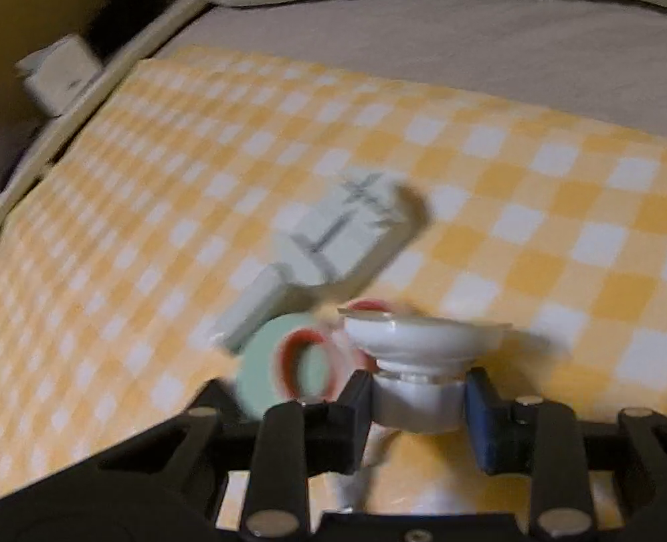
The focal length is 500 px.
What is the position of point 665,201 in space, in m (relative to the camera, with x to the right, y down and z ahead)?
(0.124, -0.026, 0.157)

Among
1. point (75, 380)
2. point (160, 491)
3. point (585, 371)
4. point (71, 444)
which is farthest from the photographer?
point (75, 380)

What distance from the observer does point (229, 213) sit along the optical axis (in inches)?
11.70

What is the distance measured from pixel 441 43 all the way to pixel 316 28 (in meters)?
0.139

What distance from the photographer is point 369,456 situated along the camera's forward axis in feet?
0.562

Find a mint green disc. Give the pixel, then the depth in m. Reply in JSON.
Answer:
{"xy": [265, 375], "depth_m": 0.205}

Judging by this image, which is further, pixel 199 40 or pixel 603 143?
pixel 199 40

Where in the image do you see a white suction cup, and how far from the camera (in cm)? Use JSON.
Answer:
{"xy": [422, 347], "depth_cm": 12.2}

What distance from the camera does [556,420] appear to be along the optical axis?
3.24 inches

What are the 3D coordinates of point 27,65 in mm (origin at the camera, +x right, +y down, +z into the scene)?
(-422, -261, 534)

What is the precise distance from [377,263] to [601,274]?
9.5 centimetres

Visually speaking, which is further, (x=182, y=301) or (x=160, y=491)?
(x=182, y=301)

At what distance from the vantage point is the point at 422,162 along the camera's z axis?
0.791 feet

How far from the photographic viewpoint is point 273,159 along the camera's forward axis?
304mm

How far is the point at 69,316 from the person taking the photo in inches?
13.12

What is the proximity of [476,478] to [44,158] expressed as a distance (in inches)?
23.41

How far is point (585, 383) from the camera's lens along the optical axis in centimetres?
13.9

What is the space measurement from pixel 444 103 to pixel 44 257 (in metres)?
0.368

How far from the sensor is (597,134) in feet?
0.640
